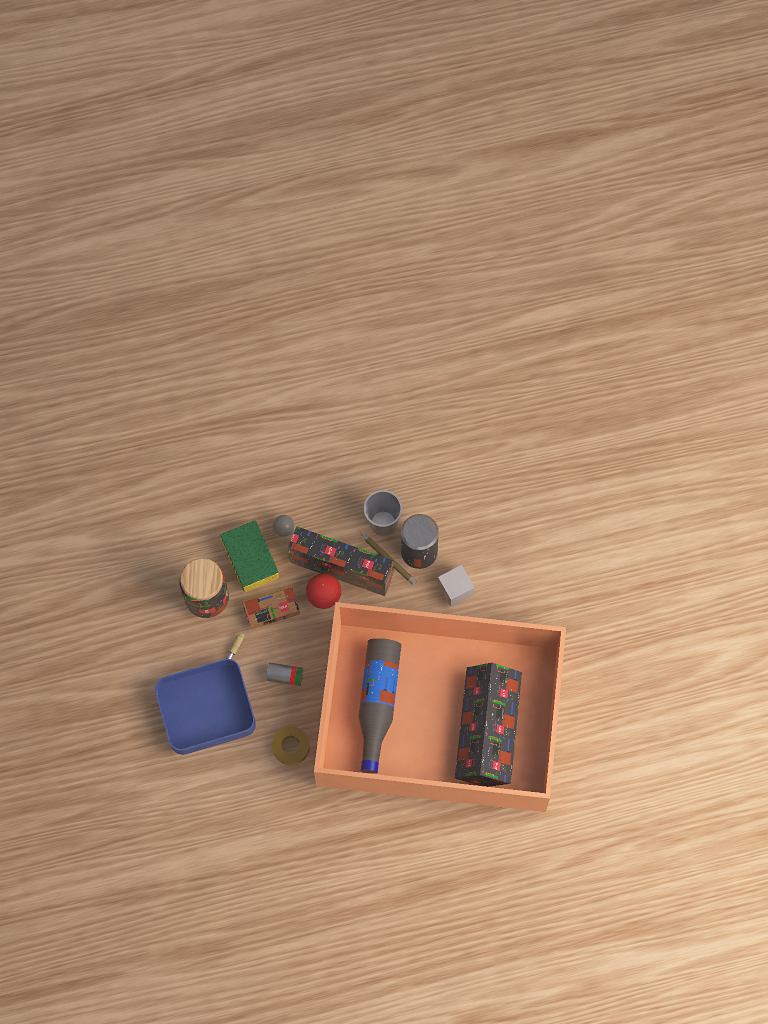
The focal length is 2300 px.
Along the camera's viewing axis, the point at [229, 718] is 4.04 metres out.
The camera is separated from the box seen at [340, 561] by 4.03 metres.
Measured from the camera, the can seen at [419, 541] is 4.01 metres away.
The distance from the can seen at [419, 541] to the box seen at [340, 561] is 0.14 metres.
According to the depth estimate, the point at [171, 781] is 4.01 metres from the camera.
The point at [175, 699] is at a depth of 4.05 metres.
